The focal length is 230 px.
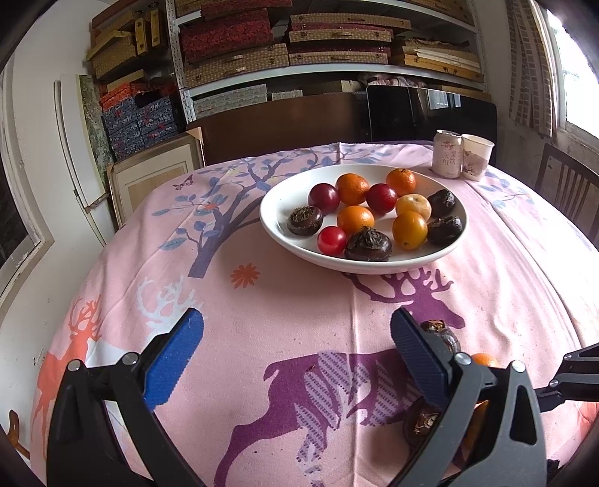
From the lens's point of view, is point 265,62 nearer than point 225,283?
No

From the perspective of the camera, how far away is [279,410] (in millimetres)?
124

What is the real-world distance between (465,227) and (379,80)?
1237 mm

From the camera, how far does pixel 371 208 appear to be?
27.6cm

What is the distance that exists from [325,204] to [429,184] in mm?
168

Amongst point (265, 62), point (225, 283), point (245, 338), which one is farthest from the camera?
point (265, 62)

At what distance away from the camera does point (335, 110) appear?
3.299 ft

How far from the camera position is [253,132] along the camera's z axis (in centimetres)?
104.6

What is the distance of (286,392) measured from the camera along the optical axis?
0.134m

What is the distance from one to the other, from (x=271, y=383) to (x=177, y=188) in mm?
510

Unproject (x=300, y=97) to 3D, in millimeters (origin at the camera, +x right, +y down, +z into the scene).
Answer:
(23, -740, 972)

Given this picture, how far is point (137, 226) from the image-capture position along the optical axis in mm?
346

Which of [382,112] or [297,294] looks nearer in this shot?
[297,294]

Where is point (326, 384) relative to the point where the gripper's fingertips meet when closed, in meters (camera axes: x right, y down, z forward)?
(0.021, 0.058, 0.005)

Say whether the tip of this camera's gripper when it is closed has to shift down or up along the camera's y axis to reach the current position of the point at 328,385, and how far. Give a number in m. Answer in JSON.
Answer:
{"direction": "down", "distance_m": 0.059}

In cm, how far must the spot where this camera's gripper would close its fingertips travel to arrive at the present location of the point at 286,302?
7.0

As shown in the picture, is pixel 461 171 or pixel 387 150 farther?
pixel 387 150

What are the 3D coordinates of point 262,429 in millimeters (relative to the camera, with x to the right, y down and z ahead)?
(-22, 118, 113)

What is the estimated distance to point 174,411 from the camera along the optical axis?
4.72 inches

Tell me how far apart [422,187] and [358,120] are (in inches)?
36.61

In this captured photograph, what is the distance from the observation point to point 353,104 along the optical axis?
38.93 inches

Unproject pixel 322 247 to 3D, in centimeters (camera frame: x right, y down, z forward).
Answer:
(2.4, 0.0, 21.2)

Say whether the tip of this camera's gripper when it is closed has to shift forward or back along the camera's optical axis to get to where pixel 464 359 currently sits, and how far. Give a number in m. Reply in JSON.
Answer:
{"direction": "back", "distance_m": 0.069}

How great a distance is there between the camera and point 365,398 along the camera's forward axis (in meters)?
0.123

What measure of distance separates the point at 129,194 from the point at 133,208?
0.296ft

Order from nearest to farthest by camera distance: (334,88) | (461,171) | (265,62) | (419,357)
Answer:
(419,357)
(461,171)
(265,62)
(334,88)

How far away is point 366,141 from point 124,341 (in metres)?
1.249
